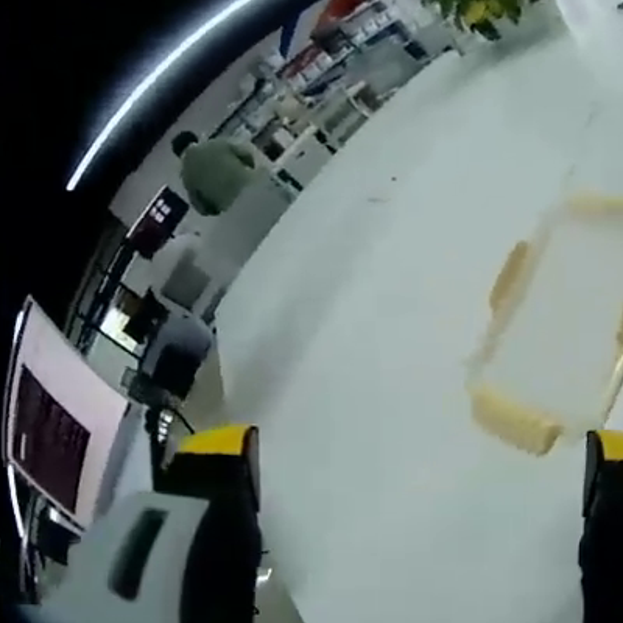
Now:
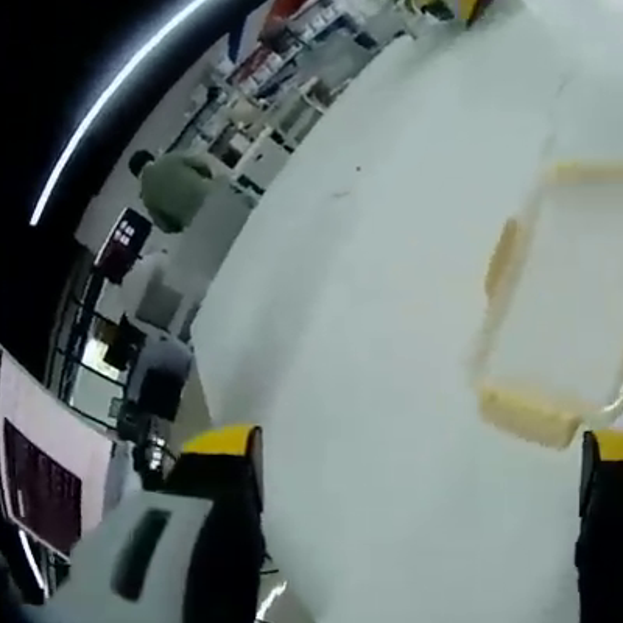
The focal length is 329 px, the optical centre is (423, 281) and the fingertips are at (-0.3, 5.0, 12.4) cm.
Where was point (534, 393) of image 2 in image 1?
[523, 401]
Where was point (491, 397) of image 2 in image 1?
[483, 403]
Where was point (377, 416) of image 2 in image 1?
[379, 411]
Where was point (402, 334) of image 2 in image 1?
[412, 337]
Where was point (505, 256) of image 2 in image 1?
[512, 274]
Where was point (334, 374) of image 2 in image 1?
[344, 369]
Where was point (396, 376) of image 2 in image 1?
[401, 375]
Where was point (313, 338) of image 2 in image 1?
[331, 334]
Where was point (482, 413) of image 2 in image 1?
[473, 417]
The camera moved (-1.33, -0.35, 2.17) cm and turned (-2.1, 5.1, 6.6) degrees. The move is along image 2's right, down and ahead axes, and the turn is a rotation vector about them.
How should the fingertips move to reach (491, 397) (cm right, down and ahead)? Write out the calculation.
Same point in image 1: (483, 403)
Lens distortion: small
Corrected for the turn = (483, 403) rotated by (2.1, -5.1, -6.6) degrees = (465, 382)
Parallax in x = 465 - 491 = -26 px
Pixels from centre = 465 - 423 = 42 px
Depth = (focal length * move right - pixels from centre * move ahead) / parallax = (329 * (-1.33) - 42 * 2.17) / (-26) = (-437.57 - 91.14) / (-26) = -528.71 / (-26) = 20.3 cm
Right of the camera: about 4.4 cm
Down from the camera: about 7.7 cm
From the fingertips = (right, down, depth) - fingertips = (4.4, 7.7, 20.3) - (-0.3, 5.0, 12.4) = (4.7, 2.7, 7.9) cm
Between the fingers? no
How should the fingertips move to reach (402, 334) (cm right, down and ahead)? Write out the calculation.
Same point in image 1: (412, 337)
Lens distortion: small
Corrected for the turn = (412, 337) rotated by (2.1, -5.1, -6.6) degrees = (389, 328)
Parallax in x = 389 - 402 = -13 px
Pixels from centre = 389 - 423 = -34 px
Depth = (focal length * move right - pixels from centre * move ahead) / parallax = (329 * (-1.33) - (-34) * 2.17) / (-13) = (-437.57 - (-73.78)) / (-13) = -363.79 / (-13) = 28.0 cm
Right of the camera = (x - centre x) * depth / focal length = (402 - 423) * 28.0 / 329 = -1.8 cm
Down from the camera = (y - centre y) * depth / focal length = (334 - 281) * 28.0 / 329 = 4.5 cm
From the fingertips = (right, down, depth) - fingertips = (-1.8, 4.5, 28.0) - (-0.3, 5.0, 12.4) = (-1.5, -0.5, 15.6) cm
Between the fingers? no
